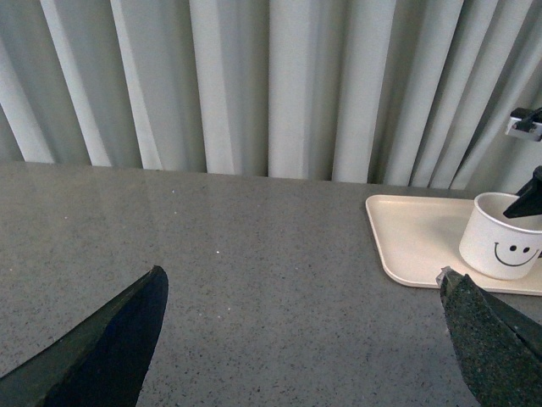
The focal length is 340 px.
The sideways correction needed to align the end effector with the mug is 27.2 cm to the right.
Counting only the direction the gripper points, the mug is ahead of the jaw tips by 25.0 cm.
